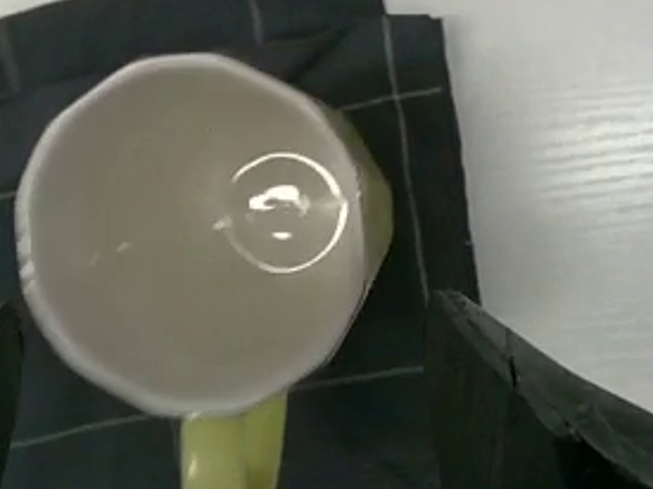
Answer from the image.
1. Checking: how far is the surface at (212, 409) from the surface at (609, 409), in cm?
~12.6 centimeters
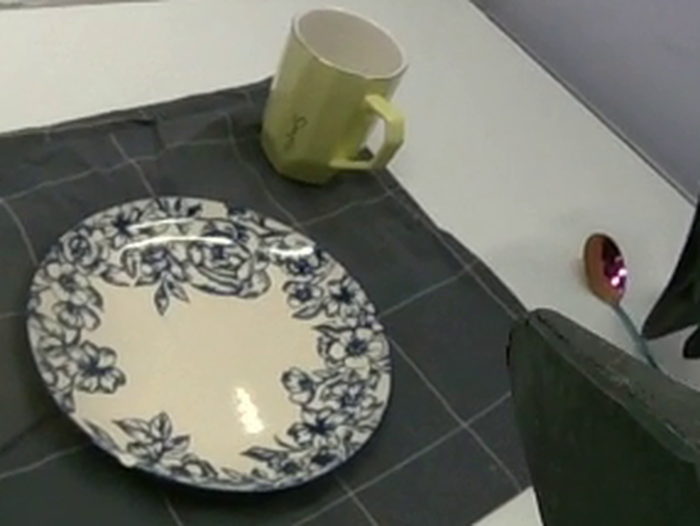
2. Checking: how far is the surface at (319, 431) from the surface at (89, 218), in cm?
~18.9 centimeters
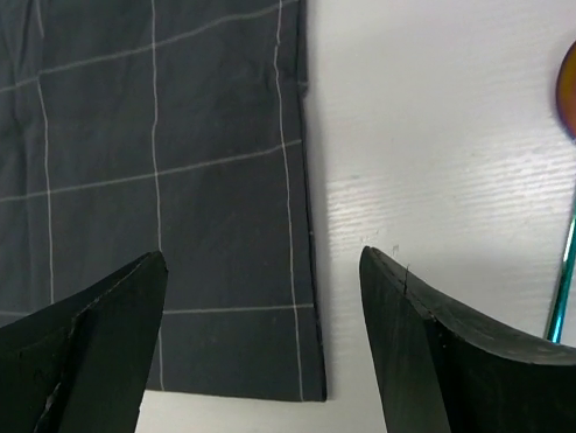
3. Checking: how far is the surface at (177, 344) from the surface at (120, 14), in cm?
~22.4 centimeters
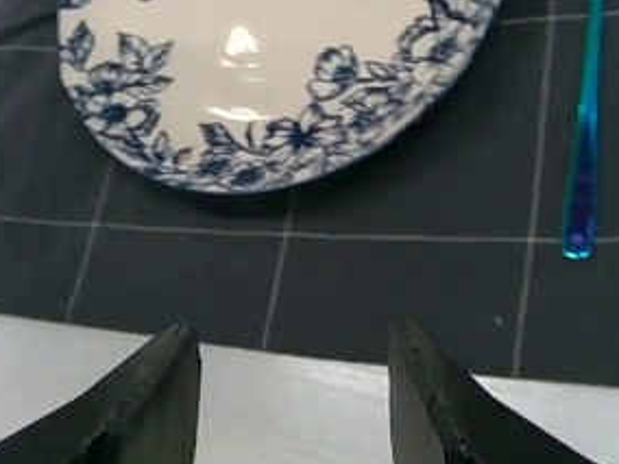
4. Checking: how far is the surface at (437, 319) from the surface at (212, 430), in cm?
~10.1 centimeters
